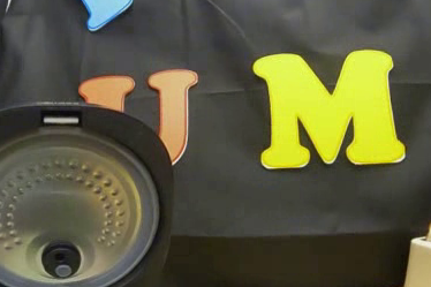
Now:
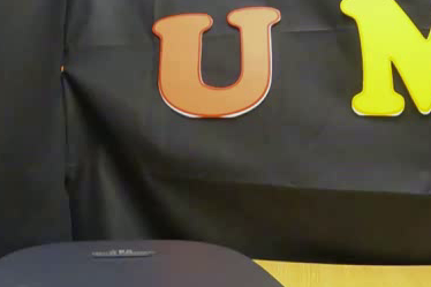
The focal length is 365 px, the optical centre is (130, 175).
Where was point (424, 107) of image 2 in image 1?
[328, 158]
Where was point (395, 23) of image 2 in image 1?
[303, 82]
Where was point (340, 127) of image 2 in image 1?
[250, 180]
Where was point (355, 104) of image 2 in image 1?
[264, 159]
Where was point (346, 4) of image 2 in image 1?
[258, 65]
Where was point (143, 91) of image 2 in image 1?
hidden
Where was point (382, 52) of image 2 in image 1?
[289, 110]
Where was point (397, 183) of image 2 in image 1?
[305, 227]
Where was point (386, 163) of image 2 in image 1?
[294, 210]
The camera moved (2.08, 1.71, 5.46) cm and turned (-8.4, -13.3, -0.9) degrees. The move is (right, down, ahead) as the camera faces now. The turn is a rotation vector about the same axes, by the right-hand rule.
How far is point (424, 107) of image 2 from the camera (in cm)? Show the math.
In image 1: (328, 158)
Lens distortion: too large to triangulate
Estimated depth ≈ 49.0 cm
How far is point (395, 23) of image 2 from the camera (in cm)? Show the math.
In image 1: (303, 82)
Lens distortion: too large to triangulate
Estimated depth ≈ 48.9 cm
